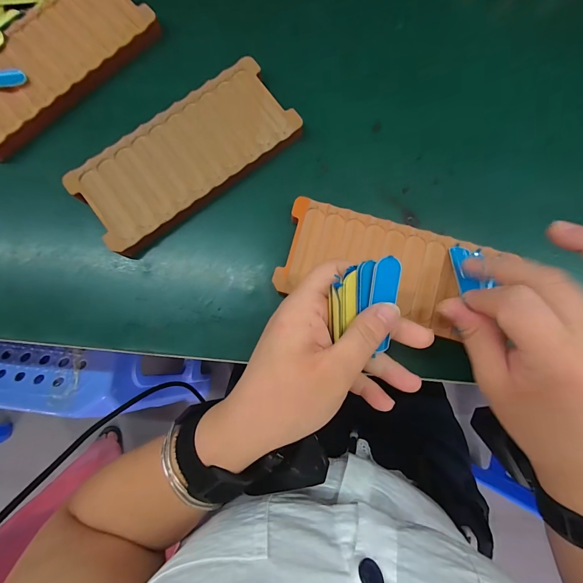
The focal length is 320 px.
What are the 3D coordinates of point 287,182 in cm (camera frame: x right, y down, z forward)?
(-0.3, -9.0, 26.1)

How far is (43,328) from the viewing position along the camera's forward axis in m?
0.245

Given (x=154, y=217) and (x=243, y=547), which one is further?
(x=154, y=217)

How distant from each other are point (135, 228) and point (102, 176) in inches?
1.93

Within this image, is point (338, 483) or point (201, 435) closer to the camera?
point (201, 435)

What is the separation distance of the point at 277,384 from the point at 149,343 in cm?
12.7

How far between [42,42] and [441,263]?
359 millimetres

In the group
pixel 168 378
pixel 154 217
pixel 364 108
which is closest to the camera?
pixel 154 217

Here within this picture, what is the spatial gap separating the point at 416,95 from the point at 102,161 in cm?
26.5

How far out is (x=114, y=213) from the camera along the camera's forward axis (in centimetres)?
23.9

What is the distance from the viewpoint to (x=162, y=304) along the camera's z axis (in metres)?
0.249

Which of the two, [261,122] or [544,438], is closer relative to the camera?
[544,438]

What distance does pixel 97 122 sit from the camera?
26.5 centimetres

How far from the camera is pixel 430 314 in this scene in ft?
0.765

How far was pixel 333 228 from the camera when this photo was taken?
241 millimetres

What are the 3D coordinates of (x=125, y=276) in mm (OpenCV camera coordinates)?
(-130, -12, 249)

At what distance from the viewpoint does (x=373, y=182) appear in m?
0.261

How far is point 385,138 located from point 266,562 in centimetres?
30.1

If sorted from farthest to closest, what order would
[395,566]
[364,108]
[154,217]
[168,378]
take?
[168,378], [364,108], [154,217], [395,566]

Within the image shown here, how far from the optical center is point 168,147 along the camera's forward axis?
0.246 metres

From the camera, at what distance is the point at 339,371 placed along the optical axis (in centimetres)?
16.7

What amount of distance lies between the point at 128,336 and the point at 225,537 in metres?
0.152

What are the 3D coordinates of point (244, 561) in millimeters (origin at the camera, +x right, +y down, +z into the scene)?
(-25, 143, 167)
